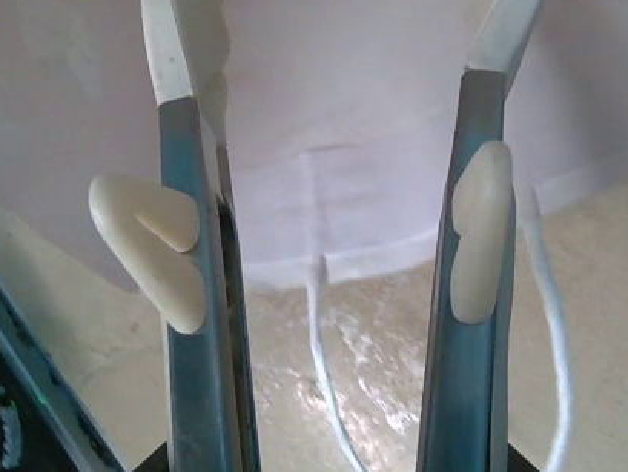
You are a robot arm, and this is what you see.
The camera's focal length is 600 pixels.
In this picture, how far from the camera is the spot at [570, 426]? 22.9 cm
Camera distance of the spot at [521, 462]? 7.8 cm
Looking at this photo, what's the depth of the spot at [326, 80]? 28.7 cm
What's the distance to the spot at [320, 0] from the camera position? 28.4 cm
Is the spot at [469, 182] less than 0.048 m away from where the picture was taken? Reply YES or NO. NO
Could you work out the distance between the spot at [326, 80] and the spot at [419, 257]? 9.5 cm
